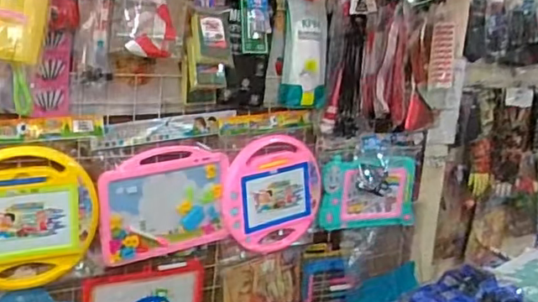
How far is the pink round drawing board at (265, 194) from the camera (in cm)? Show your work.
Edge pixels: (271, 134), (271, 252)
Actual span ≈ 28.6 cm
Apparent span = 252 - 134 = 118 px
Focal length ≈ 560 px
Distance = focal length × actual span / apparent span = 560 × 28.6 / 118 = 135.7 cm
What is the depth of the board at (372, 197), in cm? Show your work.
Edge pixels: (322, 193), (414, 193)
Actual span ≈ 24.7 cm
Apparent span = 414 - 322 = 92 px
Distance = focal length × actual span / apparent span = 560 × 24.7 / 92 = 150.3 cm
